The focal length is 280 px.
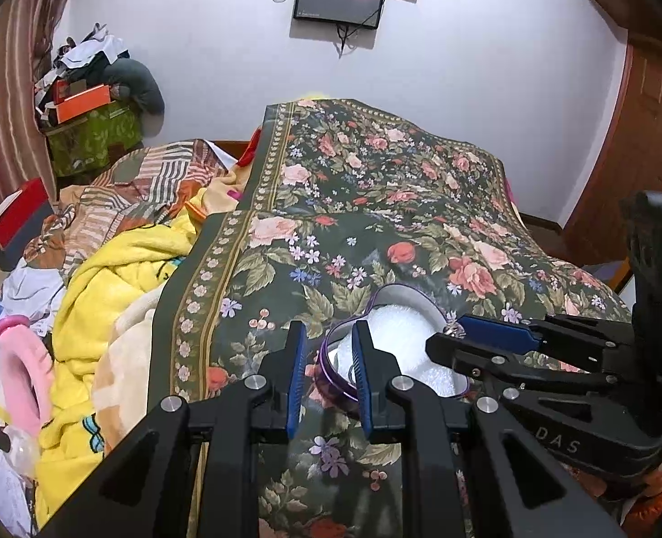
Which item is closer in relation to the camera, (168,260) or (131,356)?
(131,356)

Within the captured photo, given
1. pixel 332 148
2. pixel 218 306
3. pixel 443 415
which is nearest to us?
pixel 443 415

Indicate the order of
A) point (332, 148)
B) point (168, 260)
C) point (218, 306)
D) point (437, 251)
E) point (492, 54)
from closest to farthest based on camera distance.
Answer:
point (218, 306), point (437, 251), point (168, 260), point (332, 148), point (492, 54)

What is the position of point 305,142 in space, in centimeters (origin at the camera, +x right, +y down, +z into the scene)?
(-5.4, -26.1, 53.3)

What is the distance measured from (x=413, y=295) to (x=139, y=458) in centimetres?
20.1

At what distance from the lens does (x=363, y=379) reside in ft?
0.28

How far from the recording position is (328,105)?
0.63 m

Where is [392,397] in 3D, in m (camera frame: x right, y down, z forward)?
(0.018, 0.038, 0.075)

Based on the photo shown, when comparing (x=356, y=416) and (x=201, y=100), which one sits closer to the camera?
(x=356, y=416)

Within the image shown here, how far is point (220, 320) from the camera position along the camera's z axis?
19.7cm

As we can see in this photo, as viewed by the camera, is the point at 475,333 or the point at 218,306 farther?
the point at 218,306

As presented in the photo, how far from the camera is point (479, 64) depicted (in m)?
1.05

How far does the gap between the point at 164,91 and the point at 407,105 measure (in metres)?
1.33

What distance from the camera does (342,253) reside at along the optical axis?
26.9 centimetres

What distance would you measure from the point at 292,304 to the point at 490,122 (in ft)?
5.62

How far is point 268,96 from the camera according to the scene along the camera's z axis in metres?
1.22

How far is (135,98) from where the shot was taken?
0.96 m

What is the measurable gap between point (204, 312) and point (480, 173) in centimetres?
80.1

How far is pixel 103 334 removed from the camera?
0.22 meters

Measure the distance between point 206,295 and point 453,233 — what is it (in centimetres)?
27.1

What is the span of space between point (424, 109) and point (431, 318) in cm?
147.1

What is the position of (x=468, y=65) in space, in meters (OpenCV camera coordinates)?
(0.742, -1.091, 1.068)

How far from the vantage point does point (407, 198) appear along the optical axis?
0.47 m
